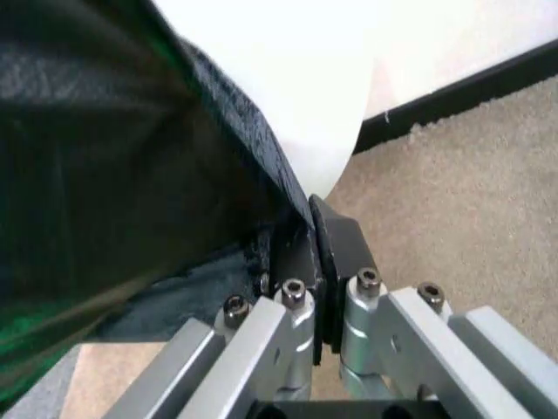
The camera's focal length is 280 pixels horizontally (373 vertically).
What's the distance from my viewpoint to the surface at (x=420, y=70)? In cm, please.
46.6
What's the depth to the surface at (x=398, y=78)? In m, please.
0.477
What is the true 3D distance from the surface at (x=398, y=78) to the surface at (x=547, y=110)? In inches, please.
9.1
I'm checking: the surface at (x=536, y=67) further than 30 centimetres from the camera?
Yes
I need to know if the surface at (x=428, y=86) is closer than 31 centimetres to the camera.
No
